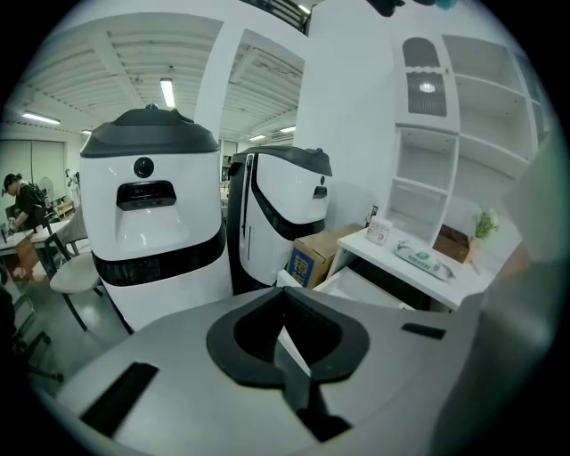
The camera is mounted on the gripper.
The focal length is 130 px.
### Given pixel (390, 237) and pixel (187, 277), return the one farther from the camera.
pixel (390, 237)

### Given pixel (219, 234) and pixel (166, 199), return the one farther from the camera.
pixel (219, 234)

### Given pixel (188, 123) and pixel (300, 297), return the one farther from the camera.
pixel (188, 123)

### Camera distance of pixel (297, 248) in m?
0.500

